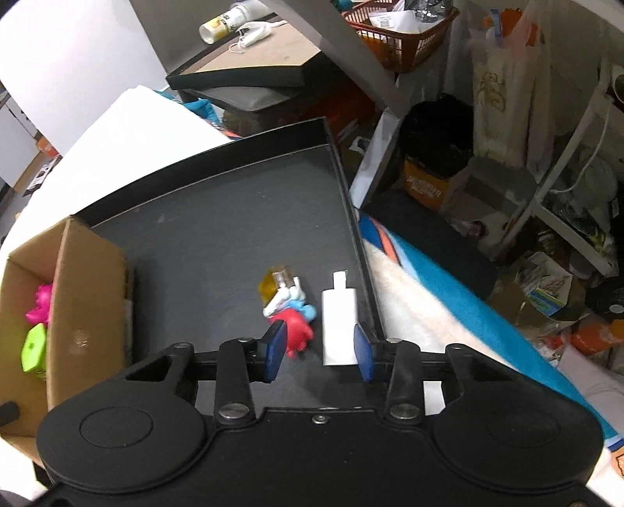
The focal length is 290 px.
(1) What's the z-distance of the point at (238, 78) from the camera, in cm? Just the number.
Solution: 37.9
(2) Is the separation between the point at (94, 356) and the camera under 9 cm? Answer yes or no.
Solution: No
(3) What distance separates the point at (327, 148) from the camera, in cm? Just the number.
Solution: 26.6
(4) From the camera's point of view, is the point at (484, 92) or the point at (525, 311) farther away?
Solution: point at (525, 311)
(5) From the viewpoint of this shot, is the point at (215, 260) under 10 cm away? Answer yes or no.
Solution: No
